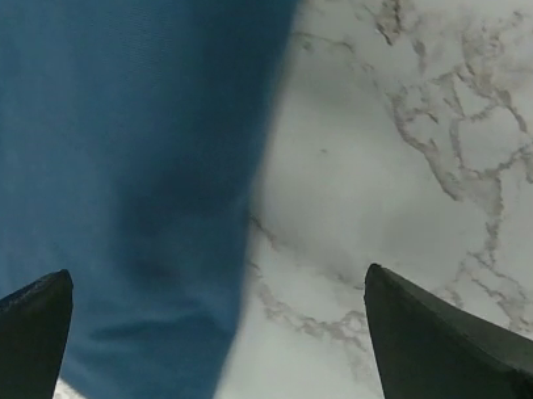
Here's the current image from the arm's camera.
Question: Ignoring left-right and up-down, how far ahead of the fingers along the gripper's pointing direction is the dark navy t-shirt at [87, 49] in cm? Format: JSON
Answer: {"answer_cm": 6.8}

